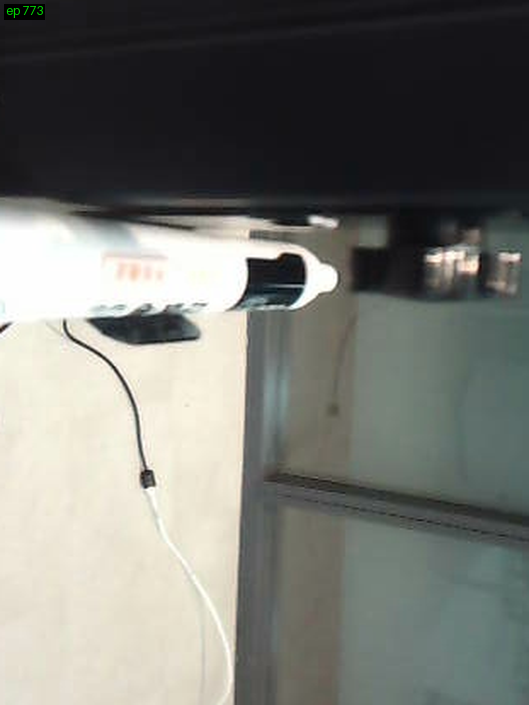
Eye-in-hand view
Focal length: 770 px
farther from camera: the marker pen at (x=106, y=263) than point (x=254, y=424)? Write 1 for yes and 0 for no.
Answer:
0
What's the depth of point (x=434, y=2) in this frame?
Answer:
About 0.1 m.
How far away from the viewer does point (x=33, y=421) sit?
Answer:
About 1.2 m.
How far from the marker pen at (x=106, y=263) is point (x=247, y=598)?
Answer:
About 1.7 m.
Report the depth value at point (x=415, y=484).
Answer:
About 1.6 m.
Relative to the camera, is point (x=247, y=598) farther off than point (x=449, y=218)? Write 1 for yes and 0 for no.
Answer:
1
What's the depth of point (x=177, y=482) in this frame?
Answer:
About 1.5 m.
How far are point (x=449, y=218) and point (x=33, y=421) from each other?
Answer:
About 1.2 m.
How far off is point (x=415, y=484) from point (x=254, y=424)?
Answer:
About 0.4 m.
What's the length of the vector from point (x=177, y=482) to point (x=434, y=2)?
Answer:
About 1.5 m.
